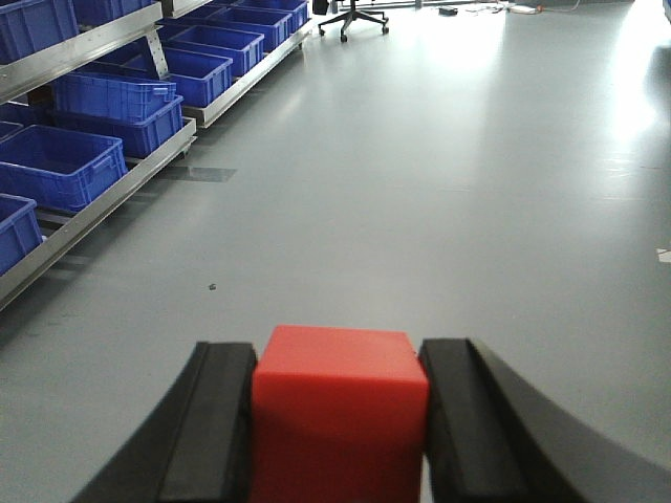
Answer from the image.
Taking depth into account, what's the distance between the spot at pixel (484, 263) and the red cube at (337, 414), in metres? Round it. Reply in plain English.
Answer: The spot at pixel (484, 263) and the red cube at (337, 414) sit about 1.68 metres from each other.
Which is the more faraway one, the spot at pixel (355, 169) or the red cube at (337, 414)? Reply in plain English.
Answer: Seen from the camera, of the spot at pixel (355, 169) and the red cube at (337, 414) the further one is the spot at pixel (355, 169).
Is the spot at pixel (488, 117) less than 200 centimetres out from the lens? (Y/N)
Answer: N
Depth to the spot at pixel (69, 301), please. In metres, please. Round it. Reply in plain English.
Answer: The distance from the camera to the spot at pixel (69, 301) is 1.86 metres.
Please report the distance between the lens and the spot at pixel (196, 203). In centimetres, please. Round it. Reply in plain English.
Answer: Seen from the camera, the spot at pixel (196, 203) lies at a depth of 230 centimetres.
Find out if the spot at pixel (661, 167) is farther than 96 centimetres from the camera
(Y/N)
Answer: Y
